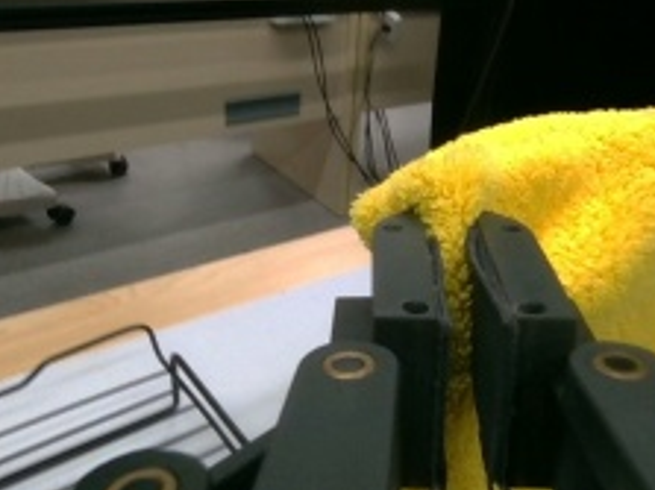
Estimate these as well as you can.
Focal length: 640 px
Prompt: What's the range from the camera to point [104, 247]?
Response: Looks like 168.7 centimetres.

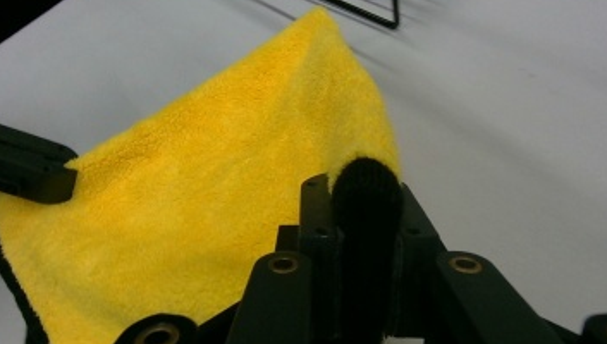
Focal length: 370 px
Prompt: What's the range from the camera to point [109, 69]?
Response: Looks like 28.9 centimetres.

